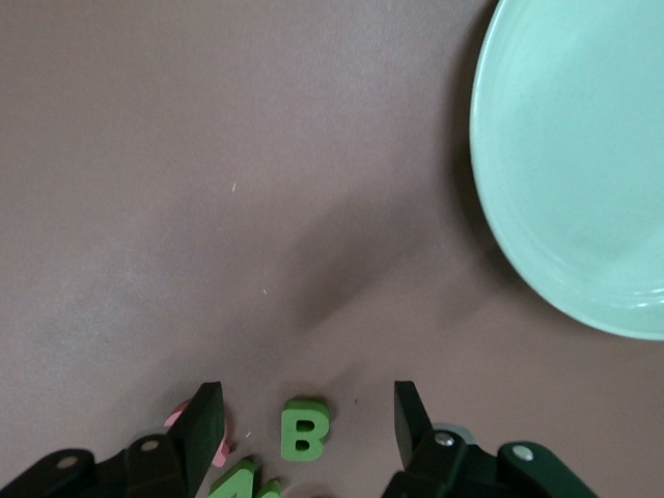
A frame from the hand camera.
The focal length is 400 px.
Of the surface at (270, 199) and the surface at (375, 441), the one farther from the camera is the surface at (375, 441).
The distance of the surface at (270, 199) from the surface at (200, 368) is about 9 cm.
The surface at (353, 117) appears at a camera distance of 18 cm.
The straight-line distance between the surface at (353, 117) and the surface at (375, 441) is 17 cm.
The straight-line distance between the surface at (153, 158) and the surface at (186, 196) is 2 cm.
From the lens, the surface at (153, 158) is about 18 cm away.
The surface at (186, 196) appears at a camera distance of 19 cm.
